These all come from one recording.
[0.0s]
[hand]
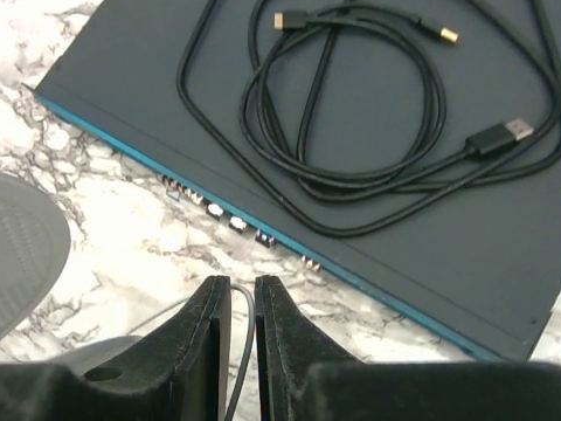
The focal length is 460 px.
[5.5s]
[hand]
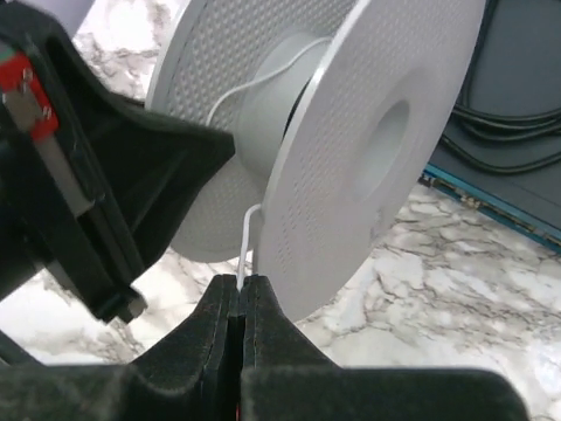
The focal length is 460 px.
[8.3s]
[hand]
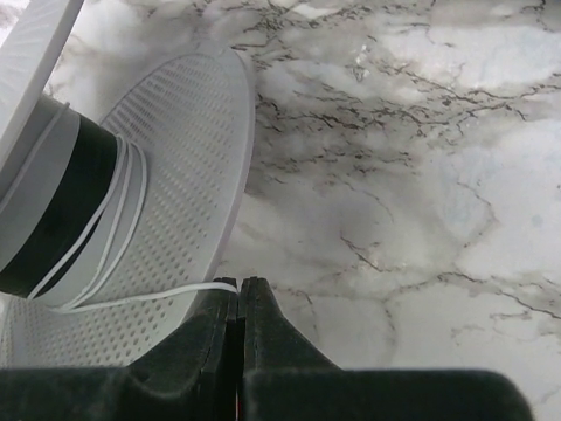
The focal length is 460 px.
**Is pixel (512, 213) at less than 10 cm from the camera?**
No.

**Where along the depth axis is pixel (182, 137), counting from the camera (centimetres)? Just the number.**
17.9

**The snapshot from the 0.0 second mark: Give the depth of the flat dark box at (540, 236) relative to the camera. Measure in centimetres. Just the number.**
31.0

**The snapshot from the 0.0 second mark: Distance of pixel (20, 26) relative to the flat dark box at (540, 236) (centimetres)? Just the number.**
53.5

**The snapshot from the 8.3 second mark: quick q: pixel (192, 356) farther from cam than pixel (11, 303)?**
No.

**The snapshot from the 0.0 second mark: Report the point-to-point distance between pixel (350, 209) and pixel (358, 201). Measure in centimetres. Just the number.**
0.8

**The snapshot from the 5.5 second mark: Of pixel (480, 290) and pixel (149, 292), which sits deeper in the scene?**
pixel (149, 292)

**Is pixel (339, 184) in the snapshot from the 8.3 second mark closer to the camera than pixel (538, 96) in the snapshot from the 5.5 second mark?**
Yes.

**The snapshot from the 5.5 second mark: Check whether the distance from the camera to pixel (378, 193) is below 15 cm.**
No.

